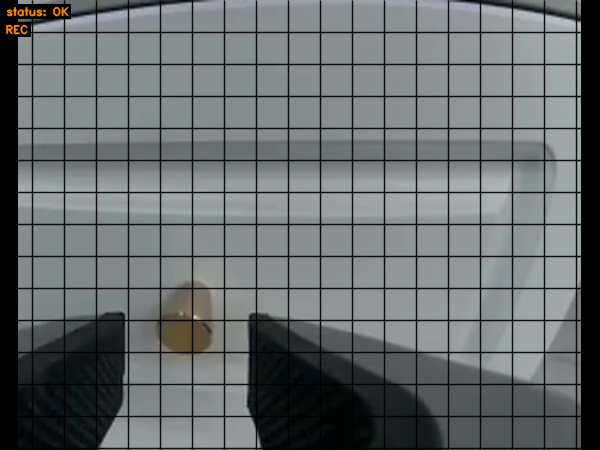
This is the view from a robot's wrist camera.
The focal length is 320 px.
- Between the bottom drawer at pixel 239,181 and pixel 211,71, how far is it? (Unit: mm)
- About 40 mm, straight-line.
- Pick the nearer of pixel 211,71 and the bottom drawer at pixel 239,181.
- pixel 211,71
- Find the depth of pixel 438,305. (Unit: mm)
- Somewhere near 153 mm.
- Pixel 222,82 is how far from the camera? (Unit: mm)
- It's 93 mm away.
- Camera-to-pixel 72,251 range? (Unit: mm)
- I'd say 118 mm.
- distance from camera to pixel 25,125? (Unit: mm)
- That's 86 mm.
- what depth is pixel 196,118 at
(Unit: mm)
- It's 97 mm away.
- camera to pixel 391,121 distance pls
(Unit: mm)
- About 107 mm from the camera.
